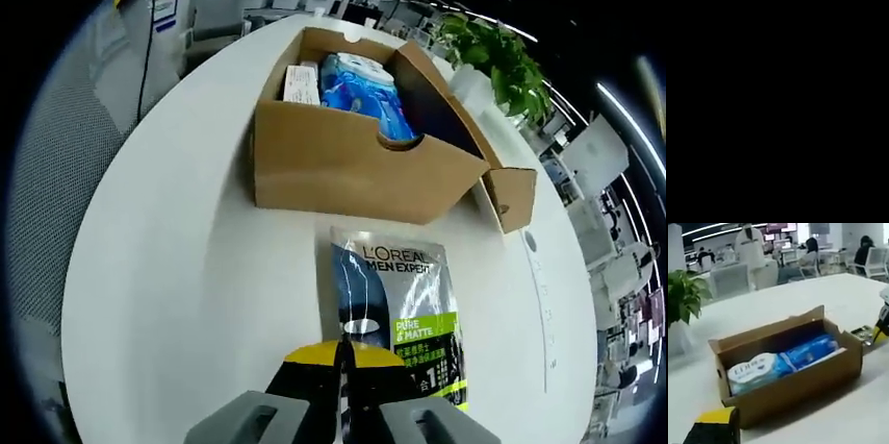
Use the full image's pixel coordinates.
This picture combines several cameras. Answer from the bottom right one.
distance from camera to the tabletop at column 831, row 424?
11.2 inches
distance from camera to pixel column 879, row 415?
10.5 inches
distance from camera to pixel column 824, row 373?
12.9 inches
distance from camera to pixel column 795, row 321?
24.0 inches
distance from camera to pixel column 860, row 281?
41.7 inches
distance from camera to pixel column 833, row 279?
46.4 inches
